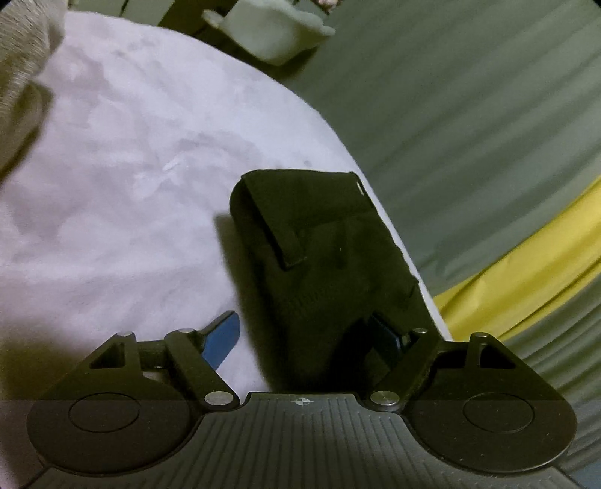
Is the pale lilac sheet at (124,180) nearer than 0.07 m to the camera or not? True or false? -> false
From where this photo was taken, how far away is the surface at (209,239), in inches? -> 6.9
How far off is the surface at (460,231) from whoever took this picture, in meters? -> 0.945
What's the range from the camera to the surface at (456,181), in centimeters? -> 95.6
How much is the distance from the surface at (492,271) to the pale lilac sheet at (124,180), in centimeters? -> 106.8
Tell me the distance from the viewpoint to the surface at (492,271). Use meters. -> 0.842
